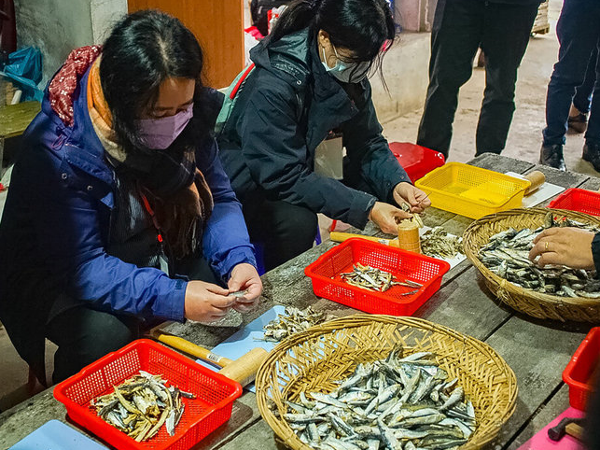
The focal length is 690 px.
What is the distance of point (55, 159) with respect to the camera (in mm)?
2072

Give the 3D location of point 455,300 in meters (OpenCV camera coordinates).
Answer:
(0.52, 0.25, 2.33)

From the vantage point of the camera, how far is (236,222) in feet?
8.58

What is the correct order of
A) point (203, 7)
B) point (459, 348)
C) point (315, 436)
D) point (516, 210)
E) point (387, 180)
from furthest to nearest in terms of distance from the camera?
point (203, 7) > point (387, 180) > point (516, 210) > point (459, 348) > point (315, 436)

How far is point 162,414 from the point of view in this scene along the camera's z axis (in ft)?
5.73

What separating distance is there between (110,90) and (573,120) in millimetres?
5613

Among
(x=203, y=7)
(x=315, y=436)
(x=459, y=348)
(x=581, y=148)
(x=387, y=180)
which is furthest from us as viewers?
(x=581, y=148)

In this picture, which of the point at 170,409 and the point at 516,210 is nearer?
the point at 170,409

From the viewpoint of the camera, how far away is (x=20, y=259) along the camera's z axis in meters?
2.24

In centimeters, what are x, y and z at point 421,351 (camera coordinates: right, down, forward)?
(34, 35, 194)

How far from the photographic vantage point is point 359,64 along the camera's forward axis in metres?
2.89

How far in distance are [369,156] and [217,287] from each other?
146 centimetres

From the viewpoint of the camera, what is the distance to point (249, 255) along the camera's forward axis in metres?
2.50

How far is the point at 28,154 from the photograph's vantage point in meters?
2.10

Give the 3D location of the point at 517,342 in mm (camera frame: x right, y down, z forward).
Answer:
(654, 353, 2100)

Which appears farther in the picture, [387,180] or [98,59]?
[387,180]

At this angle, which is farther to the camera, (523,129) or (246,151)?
(523,129)

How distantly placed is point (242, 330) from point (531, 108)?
614cm

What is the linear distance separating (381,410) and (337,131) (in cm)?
186

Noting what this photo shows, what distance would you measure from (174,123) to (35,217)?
0.53 metres

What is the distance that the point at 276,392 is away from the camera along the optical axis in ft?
5.61

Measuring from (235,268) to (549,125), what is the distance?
387 cm

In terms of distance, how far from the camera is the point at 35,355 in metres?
2.35
